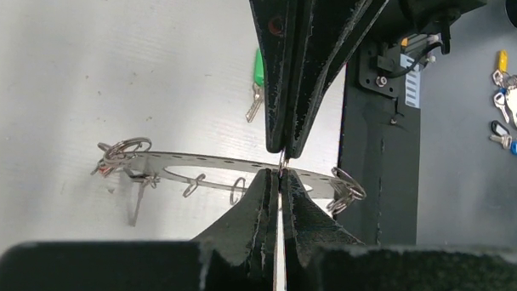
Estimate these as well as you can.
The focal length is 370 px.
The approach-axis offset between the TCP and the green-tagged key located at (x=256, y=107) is 19.1 centimetres.
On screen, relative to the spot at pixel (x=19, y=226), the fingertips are higher.
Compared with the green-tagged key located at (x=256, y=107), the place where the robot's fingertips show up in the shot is lower.
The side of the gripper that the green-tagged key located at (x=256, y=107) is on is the left.
